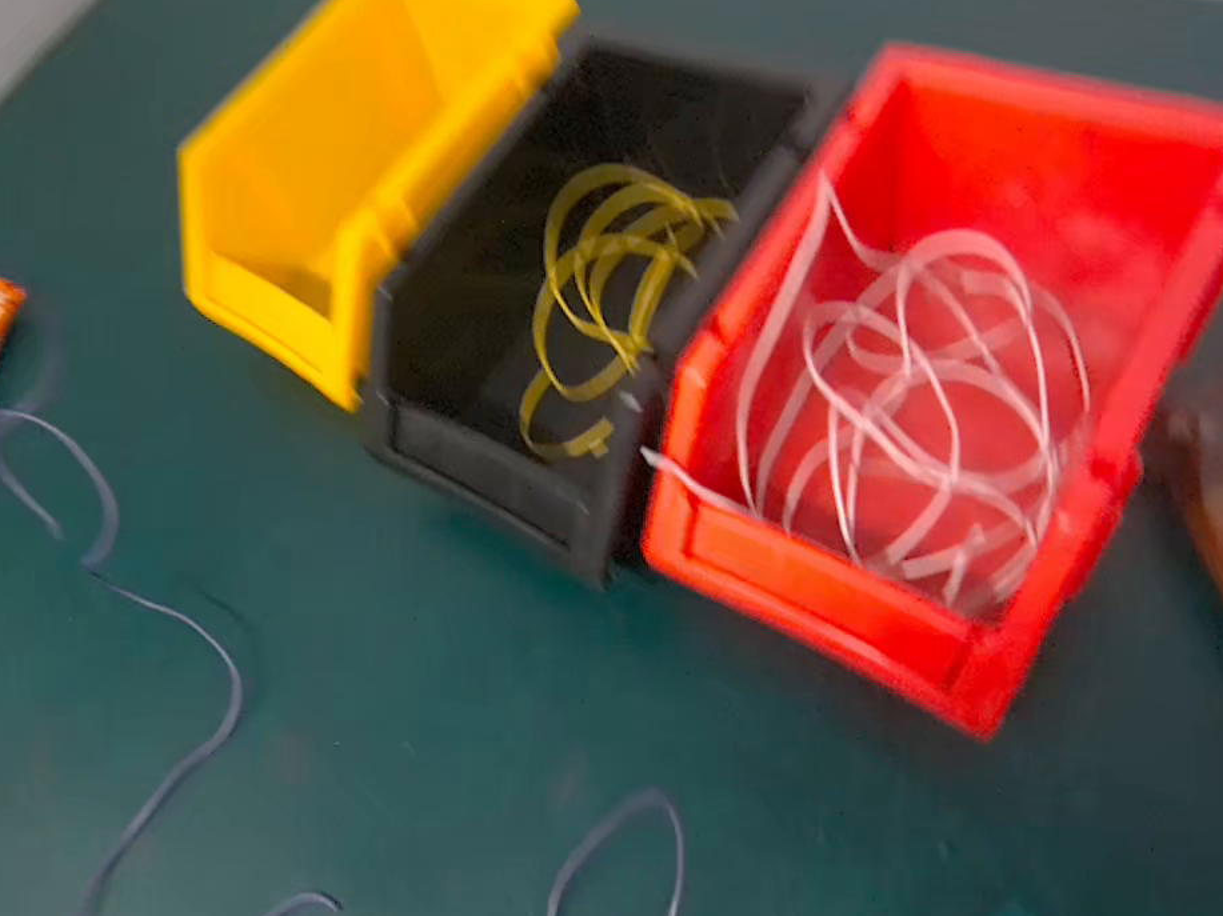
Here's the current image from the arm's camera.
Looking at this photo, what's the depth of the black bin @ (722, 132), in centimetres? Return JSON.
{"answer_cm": 37.9}
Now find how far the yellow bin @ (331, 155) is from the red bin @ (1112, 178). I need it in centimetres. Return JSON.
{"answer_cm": 32.8}
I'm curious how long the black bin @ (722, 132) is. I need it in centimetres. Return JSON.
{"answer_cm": 19.1}
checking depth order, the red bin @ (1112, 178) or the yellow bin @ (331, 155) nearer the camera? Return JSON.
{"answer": "red bin"}
